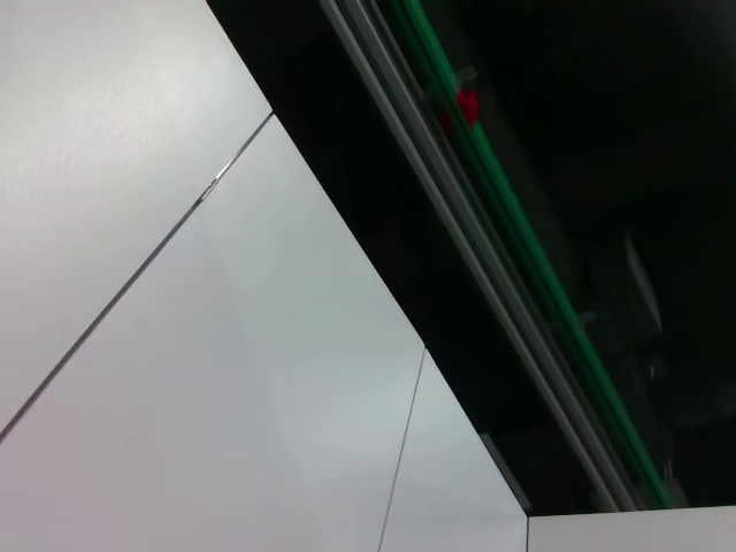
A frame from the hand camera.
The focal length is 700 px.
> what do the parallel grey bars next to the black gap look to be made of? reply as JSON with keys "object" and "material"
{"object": "parallel grey bars", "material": "metal"}
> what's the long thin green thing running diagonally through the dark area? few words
a green pipe or tube
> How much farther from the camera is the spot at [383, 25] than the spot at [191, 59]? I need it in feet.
4.4
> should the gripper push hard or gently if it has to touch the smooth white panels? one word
Gently
